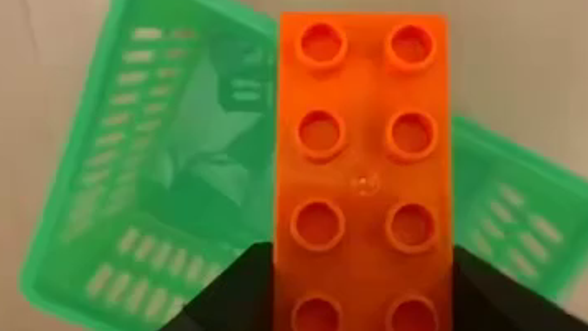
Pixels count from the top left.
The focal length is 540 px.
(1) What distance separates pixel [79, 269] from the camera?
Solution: 18.1 cm
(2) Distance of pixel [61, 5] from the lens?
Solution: 20.6 cm
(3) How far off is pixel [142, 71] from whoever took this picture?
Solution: 18.7 cm
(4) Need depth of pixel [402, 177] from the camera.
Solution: 9.6 cm
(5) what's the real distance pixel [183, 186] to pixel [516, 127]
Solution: 14.0 cm
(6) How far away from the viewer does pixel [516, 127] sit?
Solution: 21.9 cm
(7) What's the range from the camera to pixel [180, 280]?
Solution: 20.0 cm
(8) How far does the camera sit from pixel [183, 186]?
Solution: 22.1 cm
